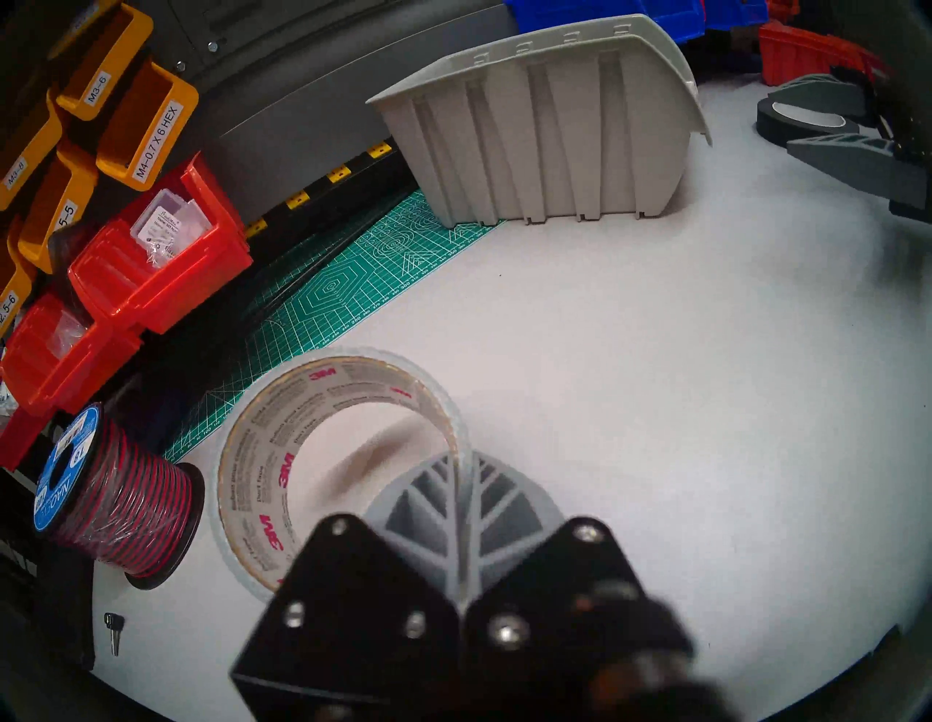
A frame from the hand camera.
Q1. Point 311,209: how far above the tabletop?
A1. 0.029 m

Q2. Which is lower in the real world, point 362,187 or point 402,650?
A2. point 362,187

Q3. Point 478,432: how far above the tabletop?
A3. 0.000 m

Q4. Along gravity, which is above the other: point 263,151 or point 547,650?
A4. point 263,151

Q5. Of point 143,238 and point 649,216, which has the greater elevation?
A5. point 143,238

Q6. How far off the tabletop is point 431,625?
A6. 0.090 m

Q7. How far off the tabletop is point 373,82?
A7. 0.131 m

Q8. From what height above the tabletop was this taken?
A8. 0.157 m

